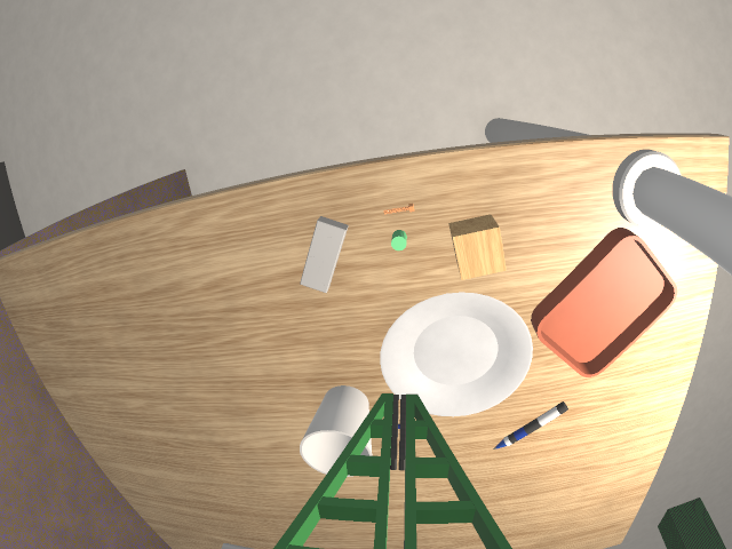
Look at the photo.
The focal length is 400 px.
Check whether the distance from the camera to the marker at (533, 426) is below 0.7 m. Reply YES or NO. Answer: YES.
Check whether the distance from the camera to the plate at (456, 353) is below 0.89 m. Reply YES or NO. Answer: YES.
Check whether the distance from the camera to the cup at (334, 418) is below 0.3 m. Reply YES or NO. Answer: NO.
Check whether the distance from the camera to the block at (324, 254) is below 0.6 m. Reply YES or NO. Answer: YES.
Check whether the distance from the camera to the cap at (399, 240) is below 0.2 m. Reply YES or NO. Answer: NO.
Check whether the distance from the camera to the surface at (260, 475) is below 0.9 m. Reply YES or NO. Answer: YES.
